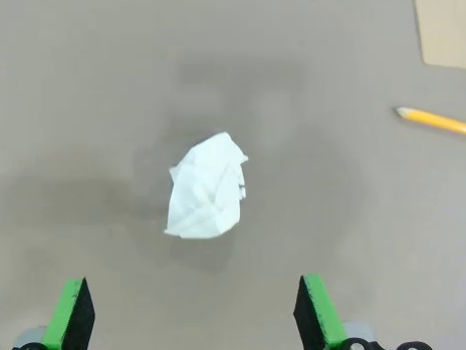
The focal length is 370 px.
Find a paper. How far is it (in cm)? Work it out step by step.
Location: (207, 193)
Edges: (203, 237), (211, 137)
Size in pixels = √((211 - 203)² + (237 - 137)²) = 100 px
Real size ≈ 5.8 cm
Depth = focal length · real size / size in pixels = 370 · 5.8 / 100 = 21.5 cm
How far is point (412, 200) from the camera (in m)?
0.231
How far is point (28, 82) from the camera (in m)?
0.229
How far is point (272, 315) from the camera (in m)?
0.246
